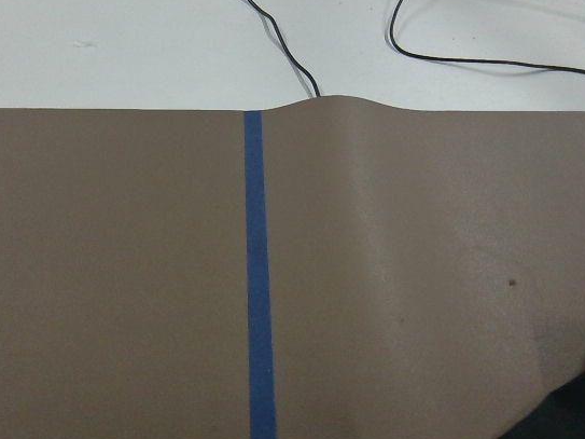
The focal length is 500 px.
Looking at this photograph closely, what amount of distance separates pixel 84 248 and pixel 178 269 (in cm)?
4.6

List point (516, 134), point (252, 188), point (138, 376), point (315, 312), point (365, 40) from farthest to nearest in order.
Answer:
1. point (365, 40)
2. point (516, 134)
3. point (252, 188)
4. point (315, 312)
5. point (138, 376)

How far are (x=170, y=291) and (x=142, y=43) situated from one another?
0.340 metres

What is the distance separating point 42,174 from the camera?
0.259 meters

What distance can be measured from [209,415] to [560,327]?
0.528 feet

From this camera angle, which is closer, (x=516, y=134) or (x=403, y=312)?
(x=403, y=312)

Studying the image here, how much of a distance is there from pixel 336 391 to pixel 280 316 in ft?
0.129

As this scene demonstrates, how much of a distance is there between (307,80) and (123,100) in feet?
0.553

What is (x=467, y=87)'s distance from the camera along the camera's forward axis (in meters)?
0.484

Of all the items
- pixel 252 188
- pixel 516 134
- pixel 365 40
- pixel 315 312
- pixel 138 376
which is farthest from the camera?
pixel 365 40

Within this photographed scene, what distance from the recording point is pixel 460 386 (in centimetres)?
21.1

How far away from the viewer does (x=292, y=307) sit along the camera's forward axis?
0.226 meters

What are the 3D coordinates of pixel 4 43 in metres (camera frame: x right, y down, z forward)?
(-0.273, -0.167, 0.470)

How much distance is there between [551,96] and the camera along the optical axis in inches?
19.15

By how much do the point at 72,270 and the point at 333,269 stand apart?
12.0 centimetres

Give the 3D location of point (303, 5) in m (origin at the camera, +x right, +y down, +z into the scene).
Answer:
(0.012, -0.231, 0.540)

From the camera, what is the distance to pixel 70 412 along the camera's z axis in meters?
0.195

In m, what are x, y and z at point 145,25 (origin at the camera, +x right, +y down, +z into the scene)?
(-0.147, -0.195, 0.500)

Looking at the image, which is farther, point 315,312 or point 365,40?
point 365,40

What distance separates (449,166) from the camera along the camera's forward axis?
0.281 meters

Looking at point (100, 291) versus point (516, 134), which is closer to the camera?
point (100, 291)

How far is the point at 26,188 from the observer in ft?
0.830

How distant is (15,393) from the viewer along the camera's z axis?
19.7 centimetres
